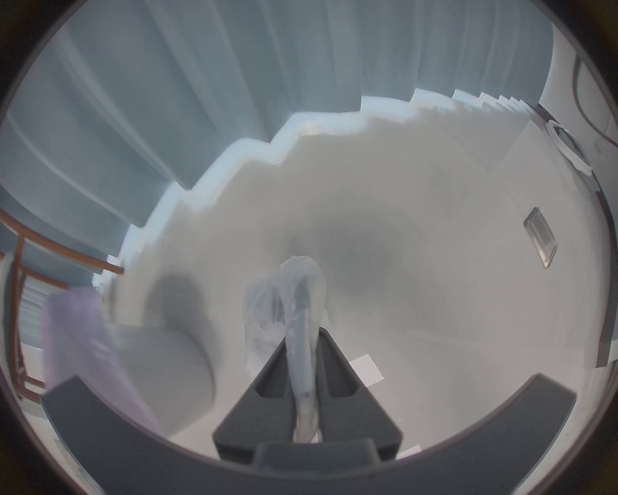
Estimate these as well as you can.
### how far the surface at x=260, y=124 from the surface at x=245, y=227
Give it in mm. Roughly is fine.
227

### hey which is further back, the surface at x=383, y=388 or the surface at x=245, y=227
surface at x=245, y=227

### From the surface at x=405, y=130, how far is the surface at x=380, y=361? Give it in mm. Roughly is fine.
463

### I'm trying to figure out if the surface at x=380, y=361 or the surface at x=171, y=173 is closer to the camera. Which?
surface at x=380, y=361

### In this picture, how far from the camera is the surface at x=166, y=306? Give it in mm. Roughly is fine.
282

